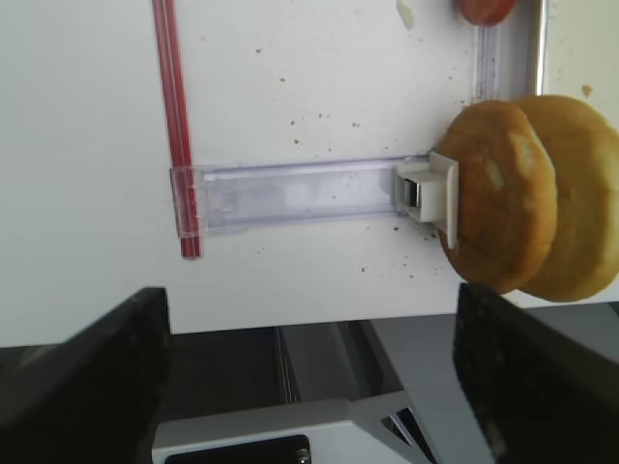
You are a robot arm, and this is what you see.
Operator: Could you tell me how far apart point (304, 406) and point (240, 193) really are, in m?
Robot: 0.137
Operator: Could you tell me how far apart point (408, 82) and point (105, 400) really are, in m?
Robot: 0.217
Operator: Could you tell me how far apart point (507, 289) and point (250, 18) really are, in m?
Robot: 0.178
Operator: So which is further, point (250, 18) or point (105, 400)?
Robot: point (250, 18)
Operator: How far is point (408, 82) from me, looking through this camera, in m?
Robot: 0.256
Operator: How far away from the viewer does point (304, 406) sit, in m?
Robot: 0.291
